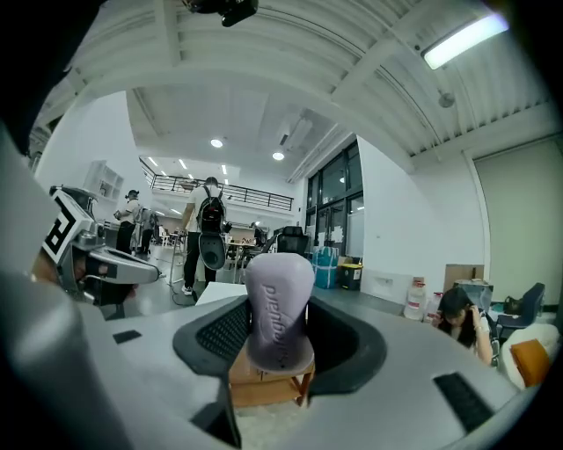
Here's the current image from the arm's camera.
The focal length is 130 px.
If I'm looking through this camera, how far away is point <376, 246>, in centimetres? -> 239.2cm
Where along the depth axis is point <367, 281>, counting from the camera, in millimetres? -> 2332mm
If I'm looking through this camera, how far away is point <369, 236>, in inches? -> 103.4in
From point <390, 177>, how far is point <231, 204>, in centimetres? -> 565.5cm
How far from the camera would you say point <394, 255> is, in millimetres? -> 1995mm
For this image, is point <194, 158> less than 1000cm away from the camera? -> yes
